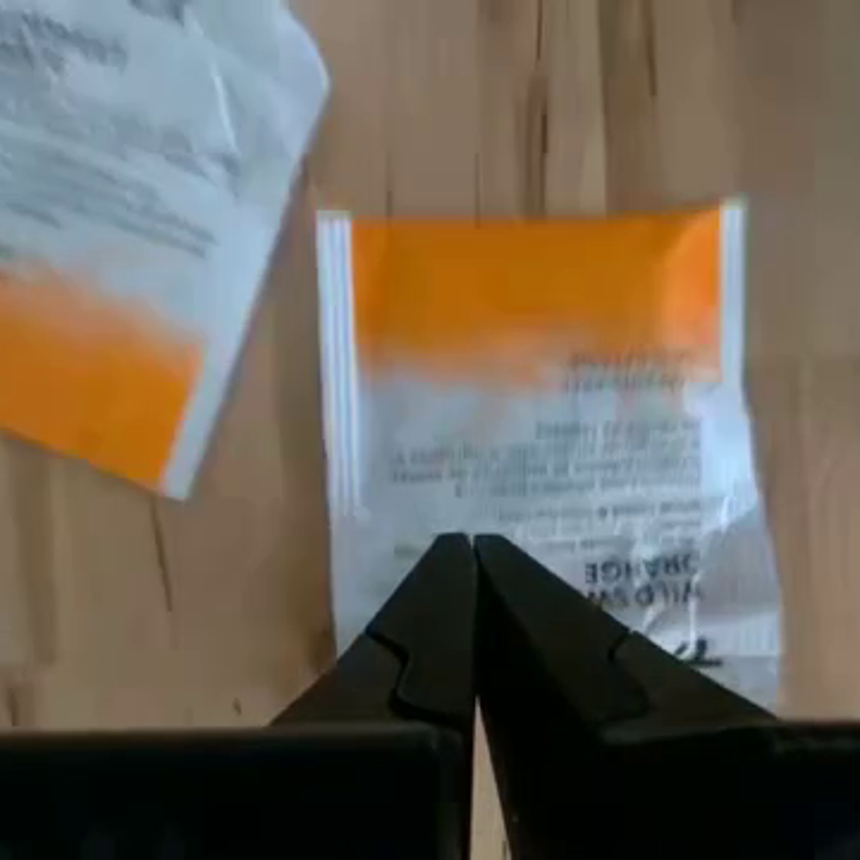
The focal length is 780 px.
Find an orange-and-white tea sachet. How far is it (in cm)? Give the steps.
Location: (550, 431)
Opposite edges: (328, 466), (753, 453)
Size in pixels = sqrt((753 - 328)**2 + (466 - 453)**2) = 425 px
True size ~ 6.5 cm
Depth = focal length * true size / size in pixels = 780 * 6.5 / 425 = 11.9 cm
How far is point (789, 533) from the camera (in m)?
0.12
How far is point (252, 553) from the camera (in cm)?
12.0
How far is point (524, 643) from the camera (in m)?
0.07
